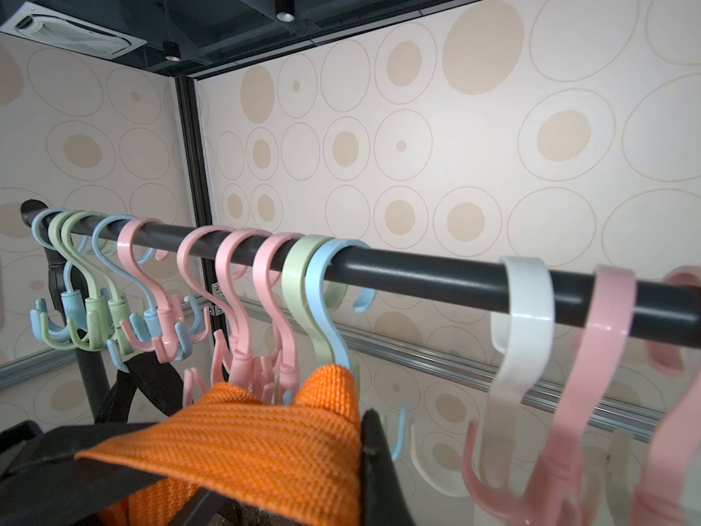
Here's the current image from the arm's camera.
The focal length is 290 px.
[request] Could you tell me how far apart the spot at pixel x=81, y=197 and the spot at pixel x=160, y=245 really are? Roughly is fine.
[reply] 55 centimeters
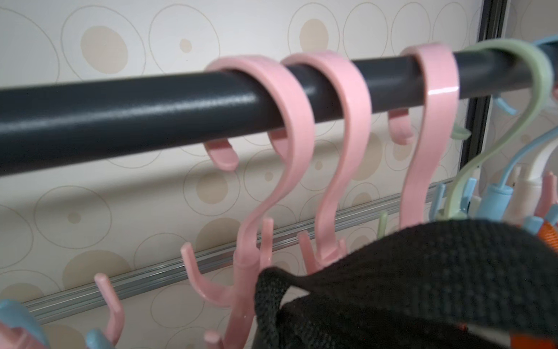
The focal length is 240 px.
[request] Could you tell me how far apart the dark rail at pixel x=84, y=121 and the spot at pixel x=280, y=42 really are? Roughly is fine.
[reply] 43 centimeters
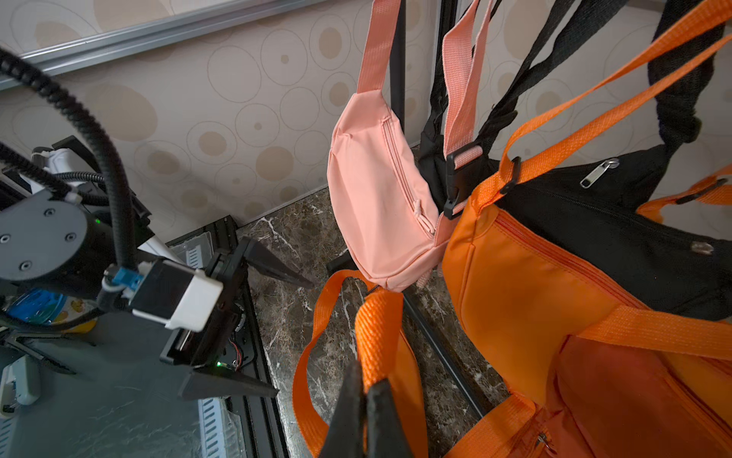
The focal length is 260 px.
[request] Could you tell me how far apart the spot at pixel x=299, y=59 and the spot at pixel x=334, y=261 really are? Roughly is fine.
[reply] 44 centimeters
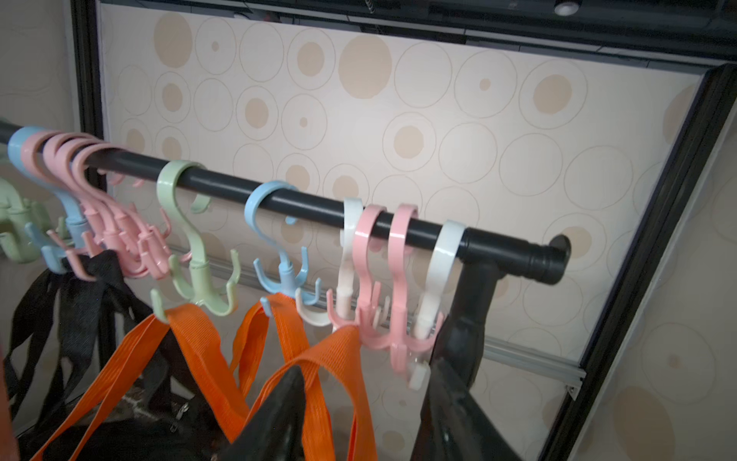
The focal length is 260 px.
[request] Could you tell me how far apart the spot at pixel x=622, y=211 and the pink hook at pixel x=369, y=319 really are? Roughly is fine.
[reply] 53 centimeters
